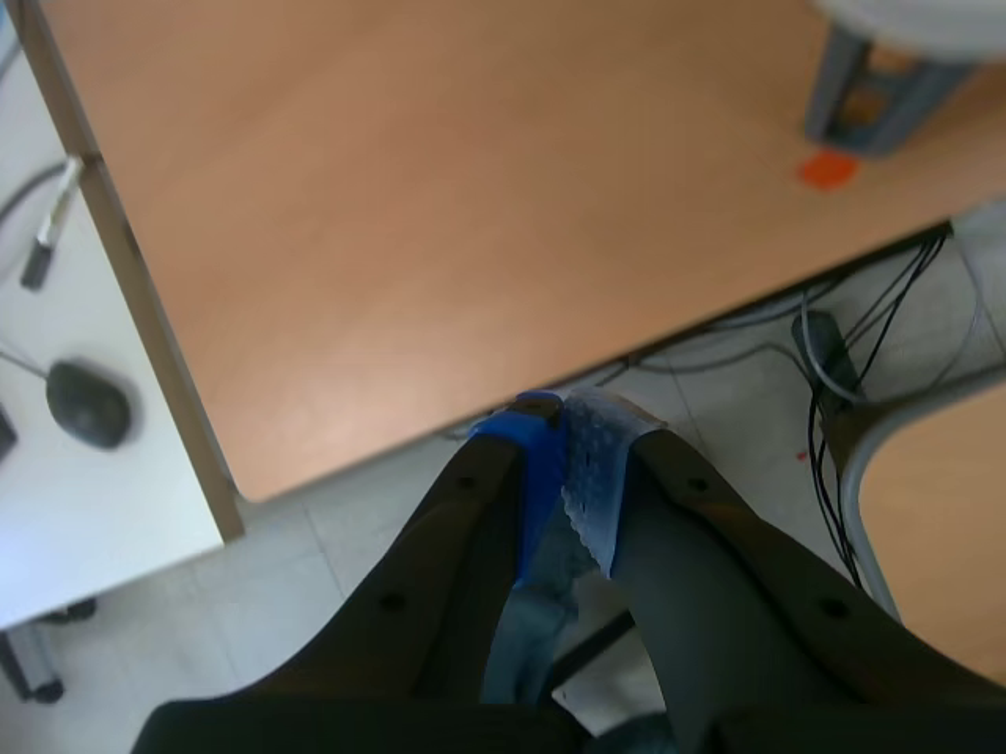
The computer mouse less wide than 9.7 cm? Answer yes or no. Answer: yes
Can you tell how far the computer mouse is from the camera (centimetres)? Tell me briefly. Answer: The computer mouse sits about 52.9 cm away.
